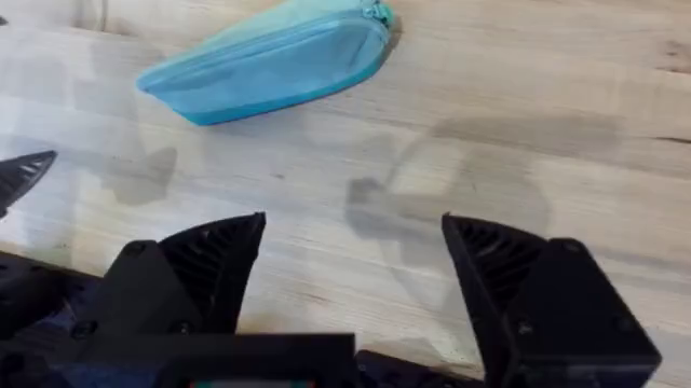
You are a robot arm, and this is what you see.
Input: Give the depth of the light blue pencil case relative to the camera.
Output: About 34.3 centimeters
